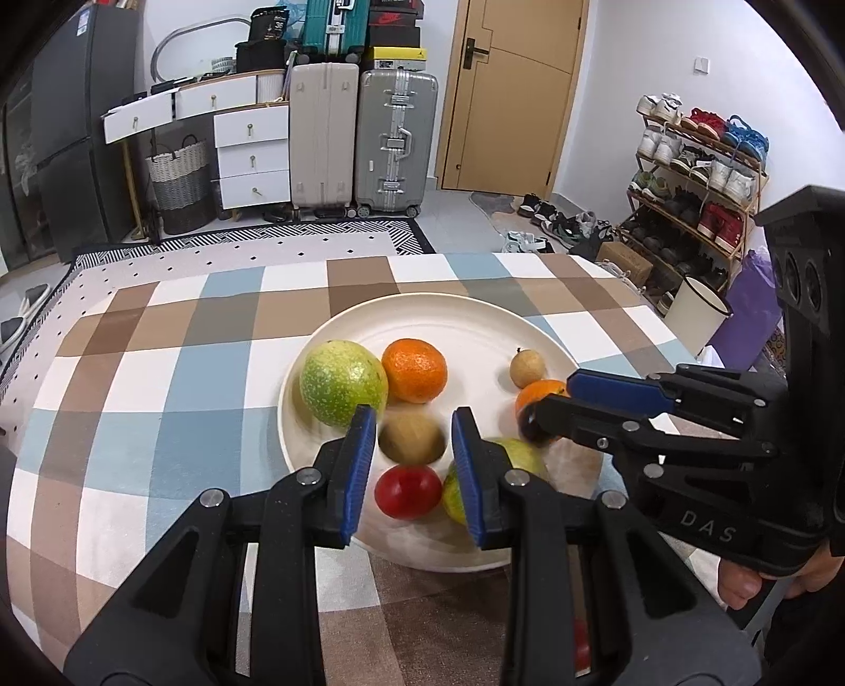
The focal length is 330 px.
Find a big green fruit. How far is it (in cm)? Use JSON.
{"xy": [342, 383], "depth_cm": 18.0}
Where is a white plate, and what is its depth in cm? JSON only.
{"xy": [476, 317], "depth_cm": 28.6}
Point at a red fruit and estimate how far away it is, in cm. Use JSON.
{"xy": [408, 491], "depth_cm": 15.4}
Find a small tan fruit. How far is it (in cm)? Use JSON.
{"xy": [527, 368], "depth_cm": 23.4}
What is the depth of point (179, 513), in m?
0.141
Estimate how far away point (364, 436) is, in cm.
9.8
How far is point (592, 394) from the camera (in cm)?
16.3
